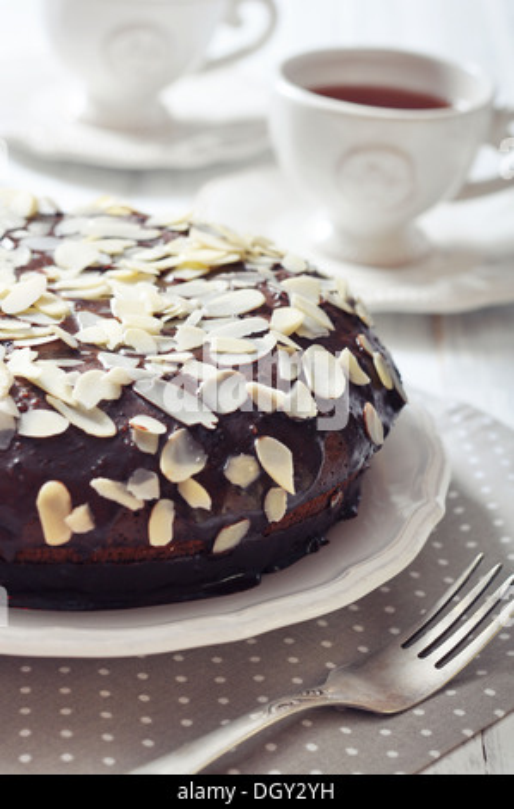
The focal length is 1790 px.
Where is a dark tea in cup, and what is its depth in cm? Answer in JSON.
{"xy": [384, 97], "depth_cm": 81.6}
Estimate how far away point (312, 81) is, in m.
0.812
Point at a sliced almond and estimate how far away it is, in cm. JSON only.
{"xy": [55, 513], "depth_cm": 49.7}
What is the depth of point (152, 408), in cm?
51.4
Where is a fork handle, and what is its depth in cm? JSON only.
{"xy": [232, 735], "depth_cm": 48.9}
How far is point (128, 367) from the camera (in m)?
0.526
